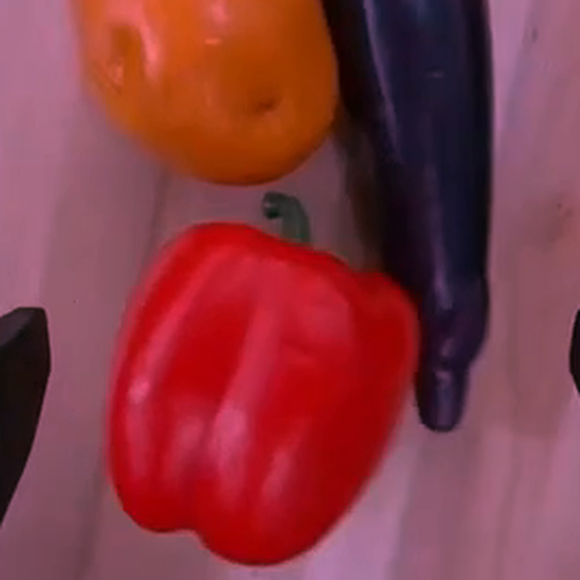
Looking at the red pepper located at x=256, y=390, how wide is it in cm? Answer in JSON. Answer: {"estimate_cm": 6.4}
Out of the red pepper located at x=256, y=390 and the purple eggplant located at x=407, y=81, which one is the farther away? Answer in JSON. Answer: {"estimate": "purple eggplant"}
